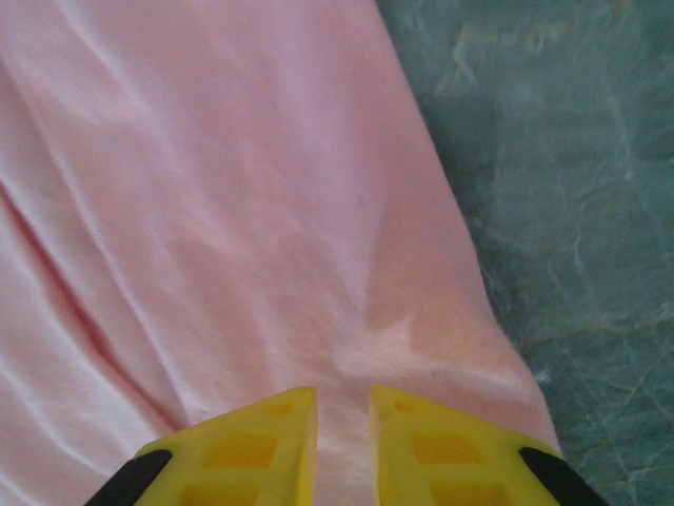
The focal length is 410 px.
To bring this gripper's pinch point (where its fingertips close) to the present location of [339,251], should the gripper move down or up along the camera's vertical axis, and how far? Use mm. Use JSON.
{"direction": "up", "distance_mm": 35}

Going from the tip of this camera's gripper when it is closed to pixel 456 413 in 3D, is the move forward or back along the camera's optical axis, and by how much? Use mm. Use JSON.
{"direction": "back", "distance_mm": 19}

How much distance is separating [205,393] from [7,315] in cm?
6.4

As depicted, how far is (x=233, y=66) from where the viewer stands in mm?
92

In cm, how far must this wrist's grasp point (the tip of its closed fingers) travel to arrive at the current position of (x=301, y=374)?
1.3

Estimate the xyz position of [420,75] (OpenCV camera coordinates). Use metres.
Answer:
(0.017, -0.037, 0.087)

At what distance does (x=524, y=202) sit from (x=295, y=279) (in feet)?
0.17

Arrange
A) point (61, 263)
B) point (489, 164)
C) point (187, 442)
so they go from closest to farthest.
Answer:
point (187, 442) < point (489, 164) < point (61, 263)

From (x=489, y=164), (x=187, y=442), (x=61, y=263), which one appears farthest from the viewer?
(x=61, y=263)

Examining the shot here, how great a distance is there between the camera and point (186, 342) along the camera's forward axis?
0.10 meters

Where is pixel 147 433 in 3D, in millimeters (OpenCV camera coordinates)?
(-53, 51, 112)

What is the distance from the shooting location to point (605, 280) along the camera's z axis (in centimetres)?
8.8

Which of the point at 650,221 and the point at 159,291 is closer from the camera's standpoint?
the point at 650,221

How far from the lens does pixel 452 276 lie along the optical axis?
0.09 m

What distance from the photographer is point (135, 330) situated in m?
0.11

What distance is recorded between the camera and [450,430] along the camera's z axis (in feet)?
0.23

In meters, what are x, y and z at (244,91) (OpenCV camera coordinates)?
(-0.022, -0.035, 0.092)

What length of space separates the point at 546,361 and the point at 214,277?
0.08 metres

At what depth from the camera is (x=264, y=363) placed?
10.1cm

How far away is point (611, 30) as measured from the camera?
0.08 metres

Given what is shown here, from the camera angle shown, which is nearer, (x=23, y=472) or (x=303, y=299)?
(x=303, y=299)

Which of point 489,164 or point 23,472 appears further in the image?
point 23,472

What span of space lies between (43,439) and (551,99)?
0.16m

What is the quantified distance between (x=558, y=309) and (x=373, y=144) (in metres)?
0.06

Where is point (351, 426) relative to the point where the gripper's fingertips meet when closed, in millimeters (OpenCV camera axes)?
(2, 8, 7)

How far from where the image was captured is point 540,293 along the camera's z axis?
0.299 feet

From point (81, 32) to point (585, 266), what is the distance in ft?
0.42
